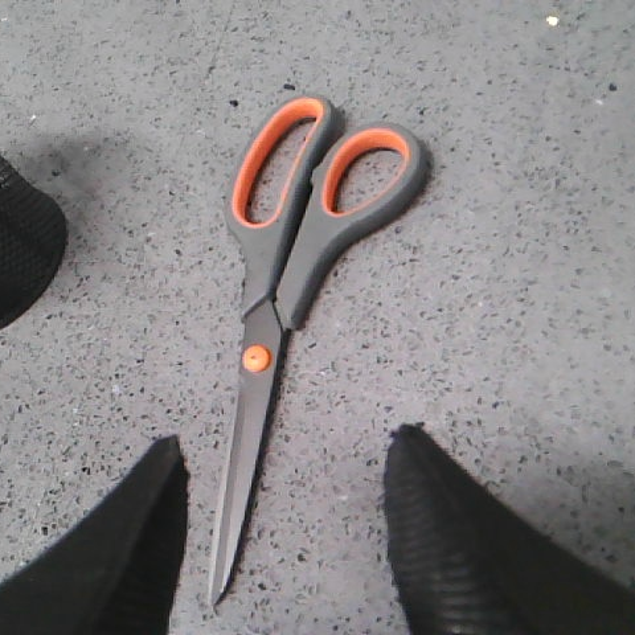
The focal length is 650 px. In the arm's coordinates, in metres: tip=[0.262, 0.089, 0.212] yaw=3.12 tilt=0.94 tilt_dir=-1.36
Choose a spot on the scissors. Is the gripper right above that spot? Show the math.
Scissors: pixel (291, 248)
Going straight down, the gripper lands at: (388, 565)
Offset right in the picture ≈ -0.025 m
Offset up in the picture ≈ 0.116 m
Picture right, in the arm's axes = (cos(yaw), sin(yaw)) = (cos(3.12), sin(3.12)) = (-1.000, 0.022)
Picture up, in the arm's axes = (-sin(yaw), cos(yaw)) = (-0.022, -1.000)
Move = offset right · picture right + offset up · picture up = -0.025 · (-1.000, 0.022) + 0.116 · (-0.022, -1.000) = (0.022, -0.117) m
Goal = tip + move = (0.262, 0.089) + (0.022, -0.117) = (0.284, -0.028) m
Distance to move = √(0.022² + (-0.117)²) = 0.119 m
Lined up (within 0.02 m)? 0.119 ≥ 0.02, so no
